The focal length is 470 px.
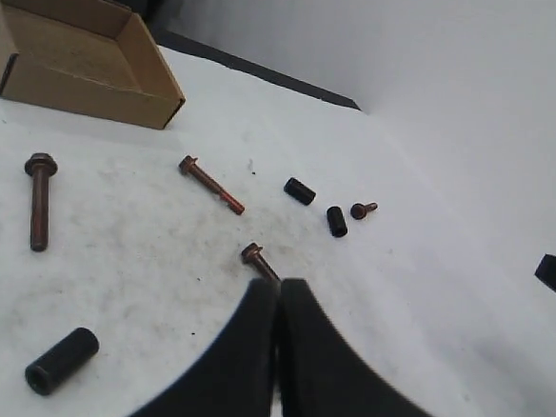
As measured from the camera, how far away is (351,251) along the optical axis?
1.712 feet

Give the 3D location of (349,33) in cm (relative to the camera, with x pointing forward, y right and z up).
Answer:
(96.2, 14.9, 36.2)

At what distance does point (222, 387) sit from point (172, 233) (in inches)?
11.96

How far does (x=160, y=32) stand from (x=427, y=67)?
1.572ft

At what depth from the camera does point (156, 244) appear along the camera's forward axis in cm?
34.9

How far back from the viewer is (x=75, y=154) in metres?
0.362

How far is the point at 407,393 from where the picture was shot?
0.409m

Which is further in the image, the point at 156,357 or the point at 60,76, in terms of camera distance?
the point at 60,76

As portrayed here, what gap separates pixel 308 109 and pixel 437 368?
1.472 ft

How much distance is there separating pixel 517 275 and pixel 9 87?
71.5 centimetres

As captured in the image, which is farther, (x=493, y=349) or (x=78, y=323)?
(x=493, y=349)

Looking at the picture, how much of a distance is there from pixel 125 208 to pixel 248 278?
0.111 metres

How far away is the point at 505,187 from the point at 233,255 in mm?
534

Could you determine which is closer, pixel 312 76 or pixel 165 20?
pixel 312 76

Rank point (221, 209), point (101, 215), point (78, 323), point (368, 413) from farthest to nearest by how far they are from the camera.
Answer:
point (221, 209)
point (101, 215)
point (78, 323)
point (368, 413)

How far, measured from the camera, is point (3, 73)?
33.9 cm

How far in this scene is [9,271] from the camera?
0.266 meters

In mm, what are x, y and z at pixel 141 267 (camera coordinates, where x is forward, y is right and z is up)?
(326, -94, -40)

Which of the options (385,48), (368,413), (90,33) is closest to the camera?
(368,413)

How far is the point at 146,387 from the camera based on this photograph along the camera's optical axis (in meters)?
0.269

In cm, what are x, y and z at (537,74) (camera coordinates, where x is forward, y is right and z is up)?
(70.7, 38.9, 20.1)

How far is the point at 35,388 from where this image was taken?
23.2 centimetres

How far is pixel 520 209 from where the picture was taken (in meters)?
0.731
